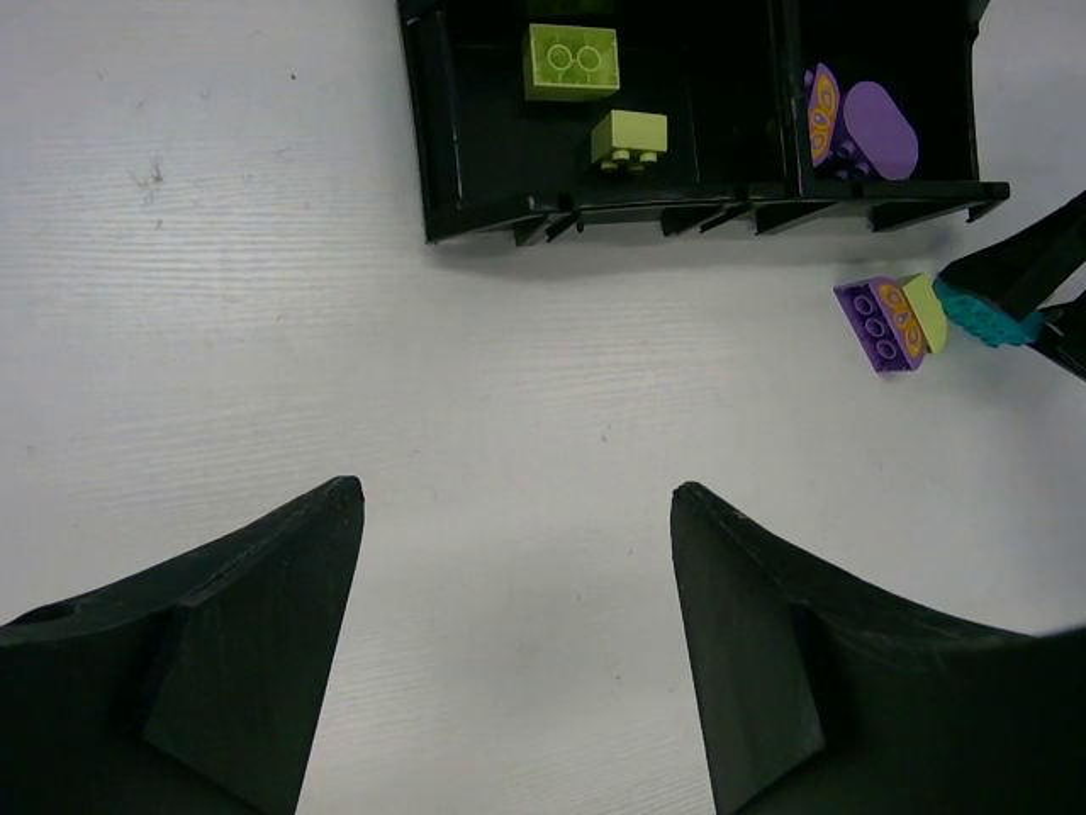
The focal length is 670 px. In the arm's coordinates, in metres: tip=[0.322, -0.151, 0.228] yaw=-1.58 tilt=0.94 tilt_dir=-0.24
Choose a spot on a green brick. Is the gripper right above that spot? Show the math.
Green brick: at (570, 60)
Spot straight below the gripper: (407, 459)
Offset right in the image ~ 0.077 m
Offset up in the image ~ 0.210 m
Image right, in the arm's axes = (cos(yaw), sin(yaw)) = (cos(-1.58), sin(-1.58)) = (-0.009, -1.000)
Image up, in the arm's axes = (-sin(yaw), cos(yaw)) = (1.000, -0.009)
Move = offset right * image right + offset up * image up = 0.077 * (-0.009, -1.000) + 0.210 * (1.000, -0.009) = (0.209, -0.079) m
New position = tip + move = (0.322, -0.151) + (0.209, -0.079) = (0.531, -0.230) m
Distance to move = sqrt(0.209**2 + (-0.079)**2) = 0.223 m
Lined up (within 0.02 m)? 0.223 >= 0.02, so no
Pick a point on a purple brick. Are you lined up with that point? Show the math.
Purple brick: at (876, 306)
Spot straight below the gripper: (407, 459)
Offset right in the image ~ 0.278 m
Offset up in the image ~ 0.094 m
Image right, in the arm's axes = (cos(yaw), sin(yaw)) = (cos(-1.58), sin(-1.58)) = (-0.009, -1.000)
Image up, in the arm's axes = (-sin(yaw), cos(yaw)) = (1.000, -0.009)
Move = offset right * image right + offset up * image up = 0.278 * (-0.009, -1.000) + 0.094 * (1.000, -0.009) = (0.091, -0.279) m
New position = tip + move = (0.322, -0.151) + (0.091, -0.279) = (0.413, -0.430) m
Distance to move = sqrt(0.091**2 + (-0.279)**2) = 0.293 m
Lined up (within 0.02 m)? 0.293 >= 0.02, so no
